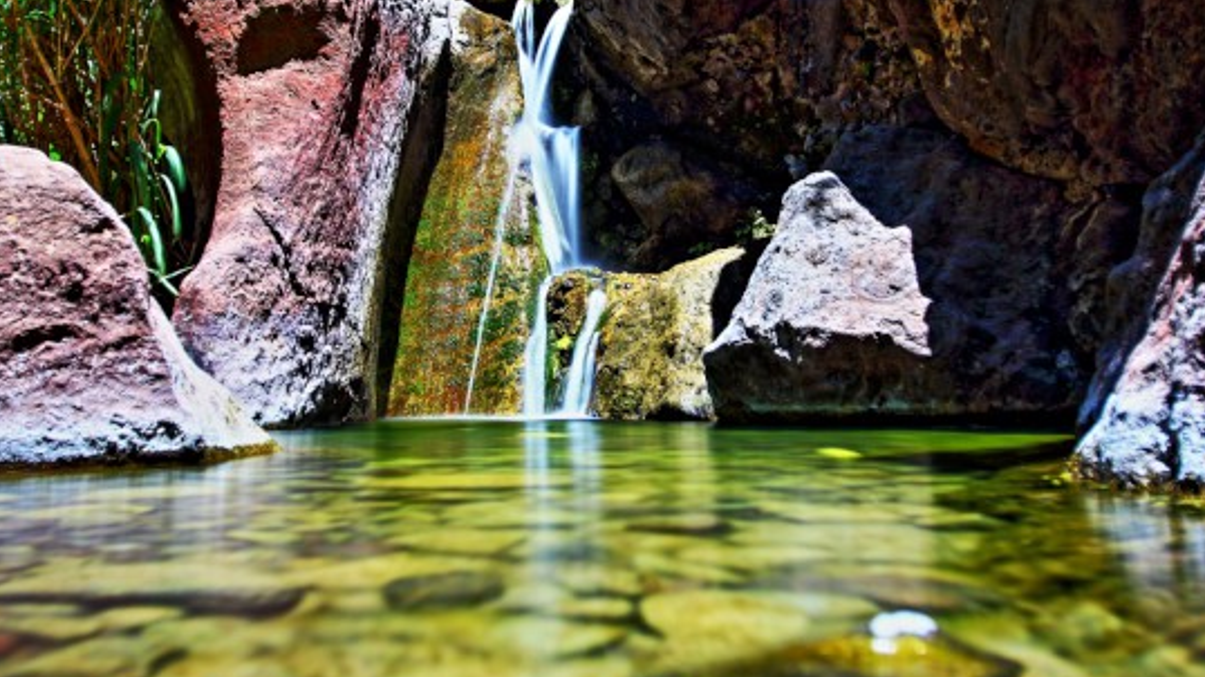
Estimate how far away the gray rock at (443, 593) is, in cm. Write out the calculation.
Edges: (381, 593), (504, 585)
True size ≈ 21.3 cm
Size in the image = √((504 - 381)² + (593 - 585)²) = 123 px
Focal length ≈ 910 px
Depth = focal length × true size / size in the image = 910 × 21.3 / 123 = 157.6 cm
